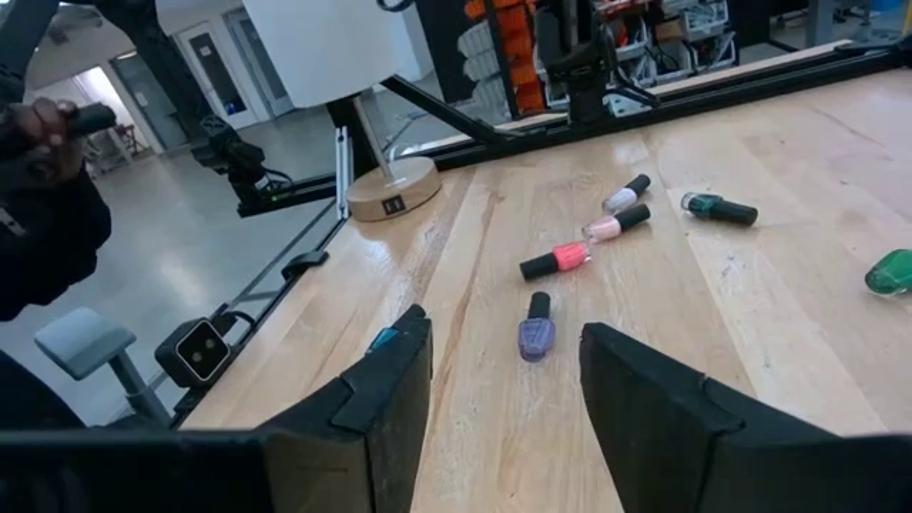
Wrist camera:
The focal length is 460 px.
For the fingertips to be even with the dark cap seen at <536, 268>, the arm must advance 10.9 inches.
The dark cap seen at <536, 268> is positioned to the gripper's right.
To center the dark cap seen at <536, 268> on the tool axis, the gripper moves 2.2 inches to the right and 3.6 inches down.
